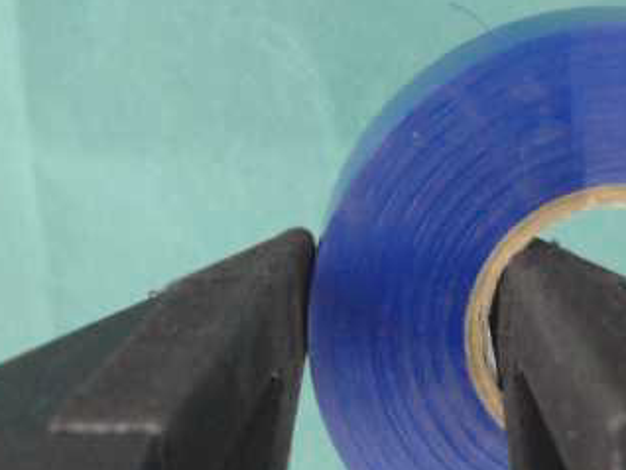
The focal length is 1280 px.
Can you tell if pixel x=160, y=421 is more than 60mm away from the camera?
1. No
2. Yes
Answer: 2
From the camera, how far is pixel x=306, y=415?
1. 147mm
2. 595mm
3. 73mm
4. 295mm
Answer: 4
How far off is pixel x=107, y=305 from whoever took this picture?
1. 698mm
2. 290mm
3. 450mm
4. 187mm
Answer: 2
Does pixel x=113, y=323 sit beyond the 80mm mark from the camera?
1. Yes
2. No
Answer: 1
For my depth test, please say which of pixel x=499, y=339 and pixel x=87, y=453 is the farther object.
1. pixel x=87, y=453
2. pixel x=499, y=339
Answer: 2
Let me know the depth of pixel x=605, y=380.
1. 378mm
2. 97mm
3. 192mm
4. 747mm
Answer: 2
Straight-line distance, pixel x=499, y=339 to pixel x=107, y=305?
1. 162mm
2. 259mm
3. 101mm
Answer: 1
